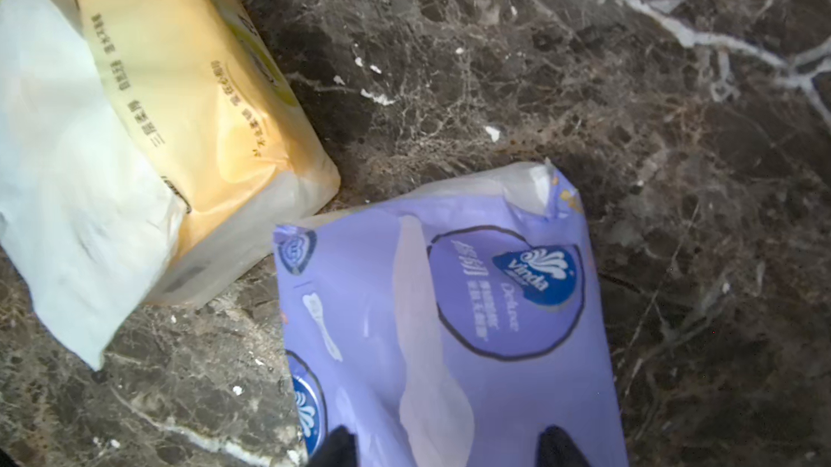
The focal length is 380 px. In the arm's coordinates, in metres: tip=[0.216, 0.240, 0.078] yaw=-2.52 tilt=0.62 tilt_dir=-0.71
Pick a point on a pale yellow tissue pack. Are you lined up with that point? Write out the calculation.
Pale yellow tissue pack: pixel (206, 106)
Going straight down, the gripper lands at: (470, 375)
Error right in the picture: about -0.085 m
Error up in the picture: about 0.093 m
Picture right, in the arm's axes = (cos(yaw), sin(yaw)) = (cos(-2.52), sin(-2.52)) = (-0.813, -0.582)
Picture up, in the arm's axes = (-sin(yaw), cos(yaw)) = (0.582, -0.813)
Move = error right * picture right + error up * picture up = -0.085 * (-0.813, -0.582) + 0.093 * (0.582, -0.813) = (0.123, -0.026) m
Target = tip + move = (0.216, 0.240) + (0.123, -0.026) = (0.339, 0.214) m
Distance to move = sqrt(0.123^2 + (-0.026)^2) = 0.126 m
Lined up (within 0.02 m)? 0.126 >= 0.02, so no
